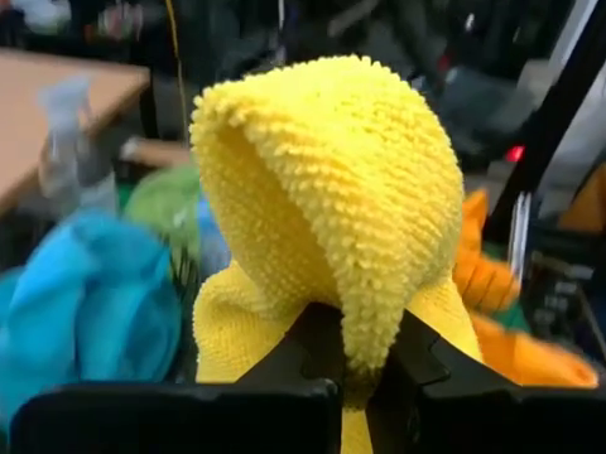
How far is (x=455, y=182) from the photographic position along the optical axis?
9.8 cm

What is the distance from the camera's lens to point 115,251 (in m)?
0.40

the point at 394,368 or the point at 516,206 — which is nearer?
the point at 394,368

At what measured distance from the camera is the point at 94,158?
522mm

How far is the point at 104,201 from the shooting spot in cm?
54.6

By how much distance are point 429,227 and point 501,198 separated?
0.71 metres

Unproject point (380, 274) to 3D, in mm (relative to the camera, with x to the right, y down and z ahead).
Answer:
(14, 9, 76)

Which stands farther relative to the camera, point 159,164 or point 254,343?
point 159,164

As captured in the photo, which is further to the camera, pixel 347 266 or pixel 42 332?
pixel 42 332

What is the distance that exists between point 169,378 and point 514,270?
554 millimetres

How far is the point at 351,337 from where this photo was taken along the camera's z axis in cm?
7.6

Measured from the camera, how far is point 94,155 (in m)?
0.52

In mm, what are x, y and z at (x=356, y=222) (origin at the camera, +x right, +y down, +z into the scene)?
(10, -1, 76)

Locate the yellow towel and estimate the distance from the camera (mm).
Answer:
[331,216], 76 mm

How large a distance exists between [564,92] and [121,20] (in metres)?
2.08

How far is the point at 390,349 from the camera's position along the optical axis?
0.234 feet

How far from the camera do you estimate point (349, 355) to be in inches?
2.81
